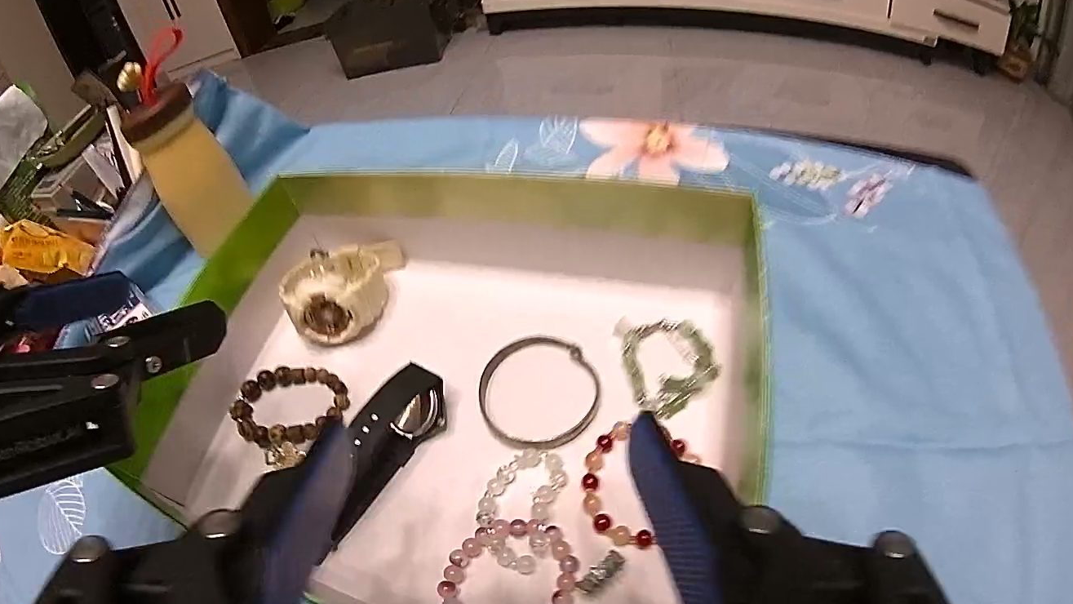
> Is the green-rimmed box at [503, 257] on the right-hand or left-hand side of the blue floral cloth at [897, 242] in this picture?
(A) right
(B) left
B
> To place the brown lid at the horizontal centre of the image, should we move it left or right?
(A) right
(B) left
A
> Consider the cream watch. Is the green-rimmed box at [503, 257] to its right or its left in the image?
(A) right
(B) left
A
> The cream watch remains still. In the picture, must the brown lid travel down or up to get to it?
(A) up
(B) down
B
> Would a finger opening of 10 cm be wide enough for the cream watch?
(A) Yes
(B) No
A
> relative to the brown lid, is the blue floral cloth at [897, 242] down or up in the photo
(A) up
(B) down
B
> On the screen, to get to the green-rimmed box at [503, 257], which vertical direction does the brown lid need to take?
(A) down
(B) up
A
